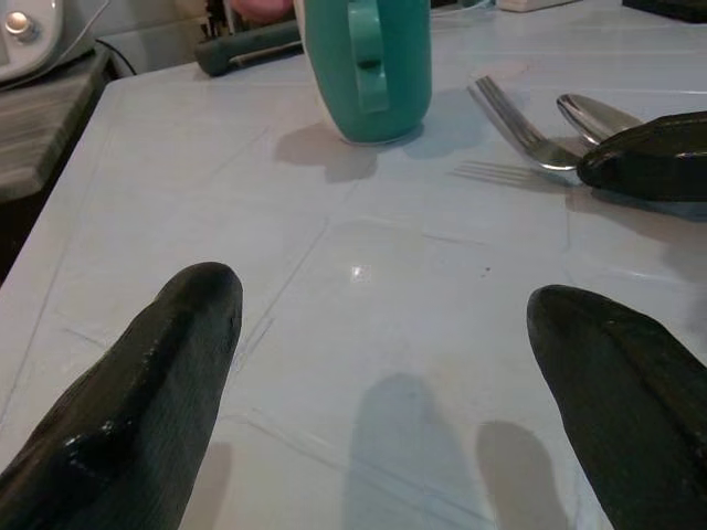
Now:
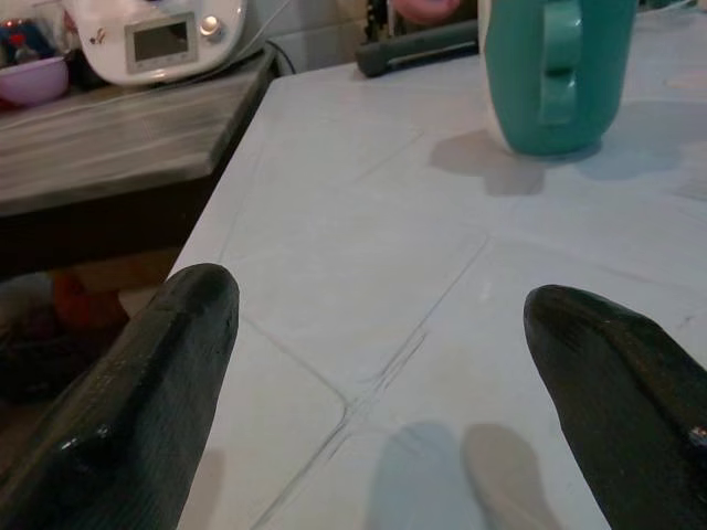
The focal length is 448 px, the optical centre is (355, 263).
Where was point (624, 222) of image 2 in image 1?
[441, 194]
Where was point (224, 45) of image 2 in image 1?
[42, 46]
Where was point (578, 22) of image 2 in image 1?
[377, 19]
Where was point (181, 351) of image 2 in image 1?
on the gripper
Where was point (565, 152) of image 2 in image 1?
[392, 137]
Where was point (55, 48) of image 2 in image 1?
out of view
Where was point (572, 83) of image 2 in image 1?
[383, 74]
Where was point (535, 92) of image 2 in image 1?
[356, 84]
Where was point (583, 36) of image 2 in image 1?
[383, 32]
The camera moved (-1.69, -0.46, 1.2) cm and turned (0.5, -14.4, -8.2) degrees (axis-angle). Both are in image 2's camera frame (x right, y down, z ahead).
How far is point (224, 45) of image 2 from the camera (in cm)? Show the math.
In image 1: (42, 46)
Lens distortion: small
With the camera's turn undone = (42, 46) rotated by (-0.5, 14.4, 8.2) degrees = (216, 46)
Shift in x = 216 - 224 = -8 px, too small to triangulate
Depth ≈ 66.1 cm
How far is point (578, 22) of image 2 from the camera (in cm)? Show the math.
In image 1: (377, 19)
Lens distortion: small
With the camera's turn undone = (377, 19) rotated by (-0.5, 14.4, 8.2) degrees = (530, 25)
Shift in x = 530 - 578 = -48 px
Pixels from centre = 530 - 355 = 175 px
Depth = (focal length * move right - pixels from centre * move ahead) / shift = (448 * (-1.69) - 175 * 1.2) / (-48) = (-757.12 - 210) / (-48) = -967.12 / (-48) = 20.1 cm
